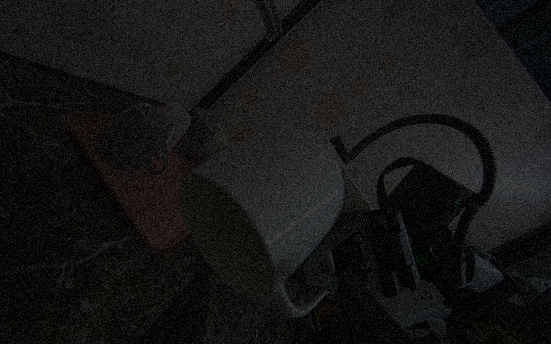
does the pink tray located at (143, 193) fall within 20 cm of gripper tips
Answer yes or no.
no

